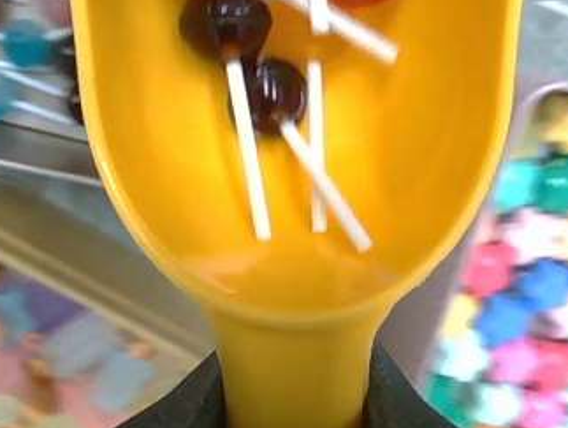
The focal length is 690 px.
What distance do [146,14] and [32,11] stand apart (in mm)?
134

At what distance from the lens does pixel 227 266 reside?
10.6 centimetres

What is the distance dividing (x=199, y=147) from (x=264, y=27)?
0.022 meters

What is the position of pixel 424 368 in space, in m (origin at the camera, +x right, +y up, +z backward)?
(0.050, -0.055, -0.240)

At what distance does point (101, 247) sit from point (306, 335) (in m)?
0.160

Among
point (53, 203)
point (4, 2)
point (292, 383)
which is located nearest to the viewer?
point (292, 383)

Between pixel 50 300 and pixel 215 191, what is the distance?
0.148 m

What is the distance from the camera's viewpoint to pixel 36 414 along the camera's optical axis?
254 mm

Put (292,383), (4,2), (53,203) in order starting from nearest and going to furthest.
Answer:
(292,383)
(4,2)
(53,203)

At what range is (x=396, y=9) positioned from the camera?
0.115 meters

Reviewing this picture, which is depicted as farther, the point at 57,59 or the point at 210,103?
the point at 57,59

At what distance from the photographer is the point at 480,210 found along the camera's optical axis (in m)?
0.262

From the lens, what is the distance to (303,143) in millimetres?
118

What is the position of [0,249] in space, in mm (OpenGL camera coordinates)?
(-78, -10, -196)

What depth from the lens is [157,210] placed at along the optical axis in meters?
0.103

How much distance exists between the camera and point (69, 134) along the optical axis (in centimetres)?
23.3

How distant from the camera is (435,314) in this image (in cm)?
23.7

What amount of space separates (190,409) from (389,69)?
6.4 centimetres

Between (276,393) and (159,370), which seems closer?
(276,393)

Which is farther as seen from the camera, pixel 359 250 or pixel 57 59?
pixel 57 59

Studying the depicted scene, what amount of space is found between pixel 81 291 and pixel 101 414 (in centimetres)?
7.2

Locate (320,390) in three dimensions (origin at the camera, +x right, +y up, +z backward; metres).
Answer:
(0.006, -0.027, -0.103)

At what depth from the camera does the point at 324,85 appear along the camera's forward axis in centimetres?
12.0
